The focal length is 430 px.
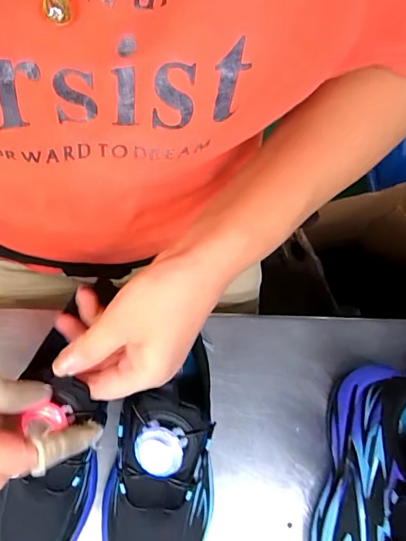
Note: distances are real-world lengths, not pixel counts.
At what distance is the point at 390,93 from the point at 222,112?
0.385ft

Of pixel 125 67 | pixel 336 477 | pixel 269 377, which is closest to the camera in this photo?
pixel 125 67

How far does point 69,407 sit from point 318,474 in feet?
0.803

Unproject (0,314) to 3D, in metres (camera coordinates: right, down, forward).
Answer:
(-0.292, 0.064, 0.567)

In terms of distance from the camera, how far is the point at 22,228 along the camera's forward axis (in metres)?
0.339

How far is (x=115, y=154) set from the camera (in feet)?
0.769

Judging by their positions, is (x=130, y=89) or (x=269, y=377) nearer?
(x=130, y=89)

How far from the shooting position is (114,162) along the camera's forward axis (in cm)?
23.9

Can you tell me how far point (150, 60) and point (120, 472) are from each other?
0.258 m

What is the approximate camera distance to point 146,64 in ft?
0.645

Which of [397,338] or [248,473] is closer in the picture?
[248,473]

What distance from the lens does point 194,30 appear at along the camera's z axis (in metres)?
0.189

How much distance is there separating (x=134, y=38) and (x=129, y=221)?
0.545 ft

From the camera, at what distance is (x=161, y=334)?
23.5 centimetres

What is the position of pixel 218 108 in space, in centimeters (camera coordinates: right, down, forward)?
(0.5, -7.9, 22.2)

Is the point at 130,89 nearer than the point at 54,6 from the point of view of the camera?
No

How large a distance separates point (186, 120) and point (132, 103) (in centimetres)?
2.9

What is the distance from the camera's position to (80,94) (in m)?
0.200

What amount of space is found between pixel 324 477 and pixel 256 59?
1.129 feet

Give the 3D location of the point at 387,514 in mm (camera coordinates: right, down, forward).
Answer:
(129, 176, 320)

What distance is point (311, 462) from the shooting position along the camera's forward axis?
1.296 ft

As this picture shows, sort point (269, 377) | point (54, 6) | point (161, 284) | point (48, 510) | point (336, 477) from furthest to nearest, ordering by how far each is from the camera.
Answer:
point (269, 377), point (336, 477), point (48, 510), point (161, 284), point (54, 6)

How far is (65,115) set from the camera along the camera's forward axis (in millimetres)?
212
